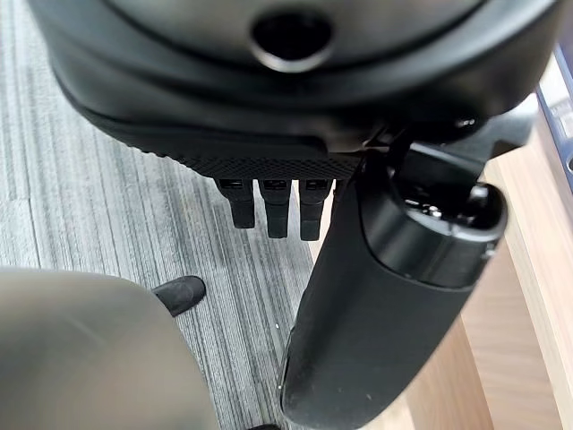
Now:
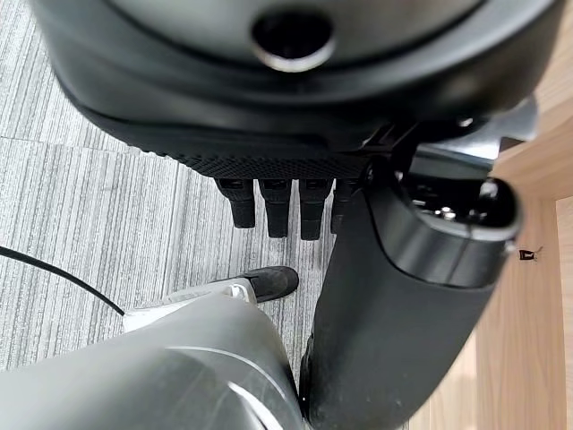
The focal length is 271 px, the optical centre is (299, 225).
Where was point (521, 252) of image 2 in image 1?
hidden
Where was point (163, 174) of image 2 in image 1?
[17, 217]
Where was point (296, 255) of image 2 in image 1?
[198, 260]
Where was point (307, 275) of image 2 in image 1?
[215, 276]
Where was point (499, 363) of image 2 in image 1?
hidden
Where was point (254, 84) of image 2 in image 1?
on the gripper
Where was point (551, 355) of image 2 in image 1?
hidden
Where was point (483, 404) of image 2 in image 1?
hidden
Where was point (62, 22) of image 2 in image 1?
on the gripper
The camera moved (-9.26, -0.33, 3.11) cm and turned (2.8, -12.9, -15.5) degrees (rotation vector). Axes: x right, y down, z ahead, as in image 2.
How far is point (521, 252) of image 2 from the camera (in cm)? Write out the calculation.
Match in image 1: hidden, so can't triangulate
Depth by eye ≈ 58.4 cm
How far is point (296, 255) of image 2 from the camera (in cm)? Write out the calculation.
Match in image 1: (198, 260)
Lens distortion: small
Corrected for the turn = (198, 260) rotated by (-2.8, 12.9, 15.5) degrees = (255, 252)
Shift in x = 255 − 296 = -41 px
Pixels from centre = 255 − 299 = -44 px
Depth = (focal length × move right − pixels from centre × move ahead) ÷ shift = (271 × (-9.26) − (-44) × 3.11) ÷ (-41) = (-2509.46 − (-136.84)) ÷ (-41) = -2372.62 ÷ (-41) = 57.9 cm
